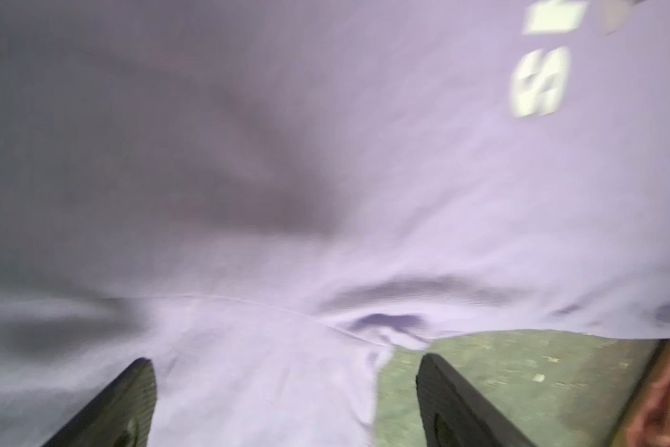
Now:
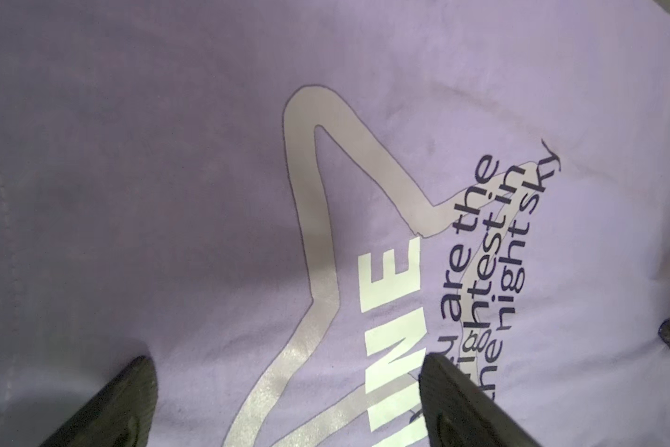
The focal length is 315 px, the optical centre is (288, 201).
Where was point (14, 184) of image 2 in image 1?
out of view
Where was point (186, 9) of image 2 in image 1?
out of view
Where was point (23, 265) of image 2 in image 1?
out of view
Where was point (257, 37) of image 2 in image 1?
out of view
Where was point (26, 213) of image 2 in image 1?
out of view
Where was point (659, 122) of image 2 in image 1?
out of view
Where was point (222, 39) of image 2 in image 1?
out of view
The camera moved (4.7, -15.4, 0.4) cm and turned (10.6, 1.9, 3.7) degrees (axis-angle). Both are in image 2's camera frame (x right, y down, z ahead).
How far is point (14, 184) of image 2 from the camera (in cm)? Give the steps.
In image 1: out of view, so can't triangulate
Depth ≈ 7.7 cm
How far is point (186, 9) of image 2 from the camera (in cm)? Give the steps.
In image 1: out of view, so can't triangulate
Depth ≈ 8.7 cm
